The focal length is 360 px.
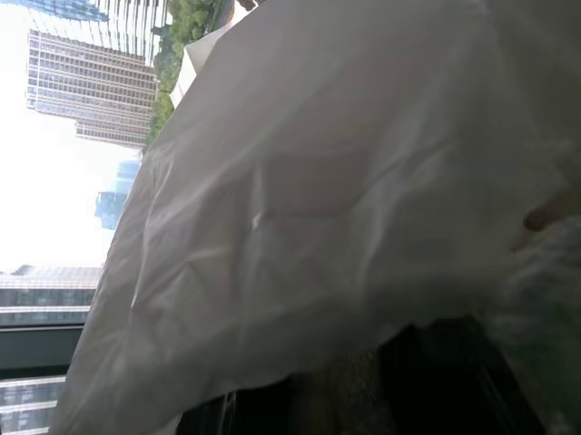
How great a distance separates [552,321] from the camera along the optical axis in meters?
0.058

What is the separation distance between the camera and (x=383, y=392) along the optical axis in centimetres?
7.0

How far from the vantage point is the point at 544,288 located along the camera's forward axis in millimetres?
61

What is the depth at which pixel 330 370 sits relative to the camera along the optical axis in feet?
0.232

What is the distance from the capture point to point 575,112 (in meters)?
0.080

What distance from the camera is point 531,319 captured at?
0.200 ft

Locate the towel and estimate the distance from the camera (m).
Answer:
(544, 299), 0.060 m

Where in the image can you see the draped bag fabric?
(319, 180)
